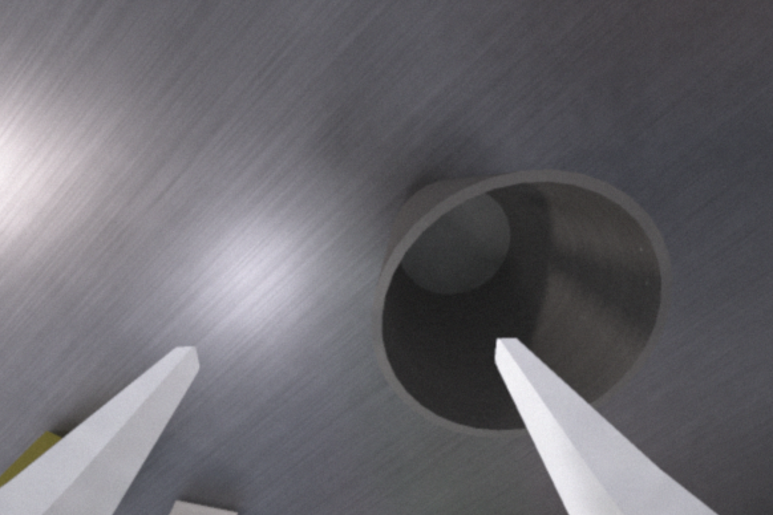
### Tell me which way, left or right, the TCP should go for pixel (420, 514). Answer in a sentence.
Aligning the TCP with pixel (420, 514) requires a shift to the right.

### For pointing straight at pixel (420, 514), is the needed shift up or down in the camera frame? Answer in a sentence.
In the camera picture, the jaws need to travel toward pixel (420, 514) by going down.

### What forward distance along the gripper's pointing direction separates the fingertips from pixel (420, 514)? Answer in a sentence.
To be level with pixel (420, 514), the gripper must still advance 3.5 inches.

